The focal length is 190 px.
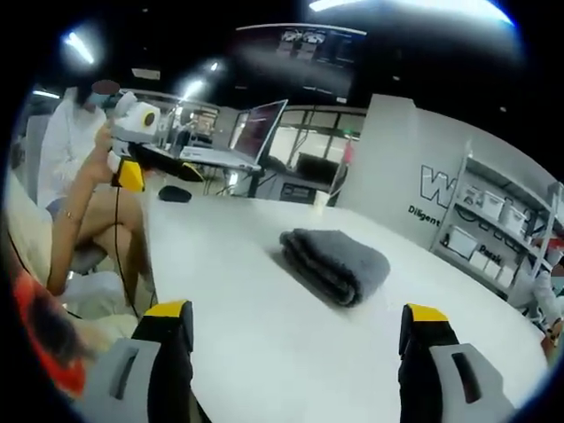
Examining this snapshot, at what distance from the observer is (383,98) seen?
233.6 centimetres

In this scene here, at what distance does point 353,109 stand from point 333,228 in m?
3.566

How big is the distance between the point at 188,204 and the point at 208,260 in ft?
0.843

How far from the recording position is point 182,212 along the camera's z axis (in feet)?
1.368

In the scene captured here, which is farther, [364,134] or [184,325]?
[364,134]

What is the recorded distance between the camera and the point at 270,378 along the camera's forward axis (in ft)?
0.417

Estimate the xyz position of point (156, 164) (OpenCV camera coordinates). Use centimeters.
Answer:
(-21.7, -8.3, 26.6)

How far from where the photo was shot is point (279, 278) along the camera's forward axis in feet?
0.981

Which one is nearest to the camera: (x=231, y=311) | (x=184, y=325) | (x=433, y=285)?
(x=184, y=325)

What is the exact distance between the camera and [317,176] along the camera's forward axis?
3.486 metres

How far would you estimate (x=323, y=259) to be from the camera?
0.944 ft

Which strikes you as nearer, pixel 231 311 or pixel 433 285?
pixel 231 311

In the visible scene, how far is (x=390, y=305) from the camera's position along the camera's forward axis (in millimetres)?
290

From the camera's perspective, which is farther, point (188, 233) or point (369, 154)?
point (369, 154)

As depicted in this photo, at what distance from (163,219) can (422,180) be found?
2.843m

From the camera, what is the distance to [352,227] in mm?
785

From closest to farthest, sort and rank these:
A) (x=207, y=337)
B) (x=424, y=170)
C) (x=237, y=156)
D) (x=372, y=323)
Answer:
(x=207, y=337)
(x=372, y=323)
(x=237, y=156)
(x=424, y=170)

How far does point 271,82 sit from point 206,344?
29.60 inches

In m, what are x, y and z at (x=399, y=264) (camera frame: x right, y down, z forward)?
(0.382, 0.171, 0.511)

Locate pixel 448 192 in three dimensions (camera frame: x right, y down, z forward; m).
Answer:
(2.221, -0.287, 1.790)

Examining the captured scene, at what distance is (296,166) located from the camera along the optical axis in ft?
13.055

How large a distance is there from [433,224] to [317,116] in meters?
3.363

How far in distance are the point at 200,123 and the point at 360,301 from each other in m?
5.392
